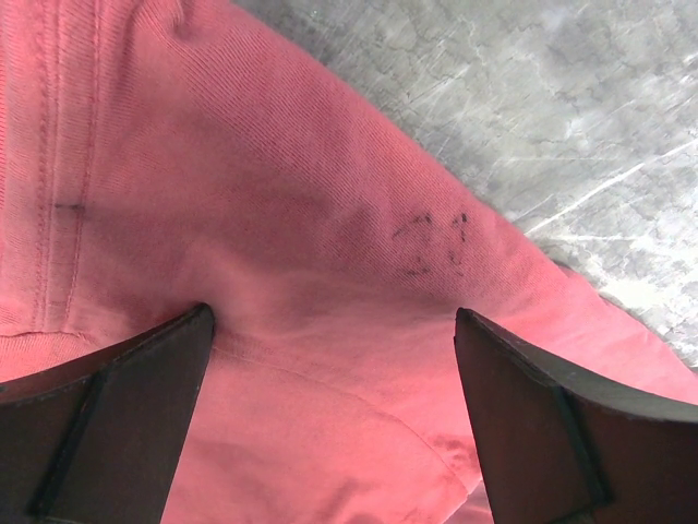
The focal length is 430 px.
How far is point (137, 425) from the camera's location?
0.10 metres

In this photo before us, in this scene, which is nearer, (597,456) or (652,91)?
(597,456)

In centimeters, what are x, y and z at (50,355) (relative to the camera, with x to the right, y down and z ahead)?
(-10.1, 3.1, 14.3)

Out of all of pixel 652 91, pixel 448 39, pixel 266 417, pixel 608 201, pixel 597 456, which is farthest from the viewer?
pixel 266 417

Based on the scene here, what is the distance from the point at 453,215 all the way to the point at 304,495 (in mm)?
164

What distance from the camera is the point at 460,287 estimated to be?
147mm

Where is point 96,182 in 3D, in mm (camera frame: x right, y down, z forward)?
(-67, -22, 113)

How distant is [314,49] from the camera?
4.27 inches

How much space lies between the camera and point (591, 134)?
14.2cm

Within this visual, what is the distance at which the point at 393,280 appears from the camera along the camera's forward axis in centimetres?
13.9

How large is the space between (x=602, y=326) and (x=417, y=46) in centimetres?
15.4

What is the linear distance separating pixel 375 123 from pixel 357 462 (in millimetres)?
168

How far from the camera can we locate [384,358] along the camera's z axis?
173 millimetres

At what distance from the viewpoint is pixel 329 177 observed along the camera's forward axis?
0.12 metres

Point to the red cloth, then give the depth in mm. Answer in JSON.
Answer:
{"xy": [273, 218], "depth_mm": 123}

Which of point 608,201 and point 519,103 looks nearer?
point 519,103

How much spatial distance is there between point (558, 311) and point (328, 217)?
10.8cm

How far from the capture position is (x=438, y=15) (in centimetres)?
10.9
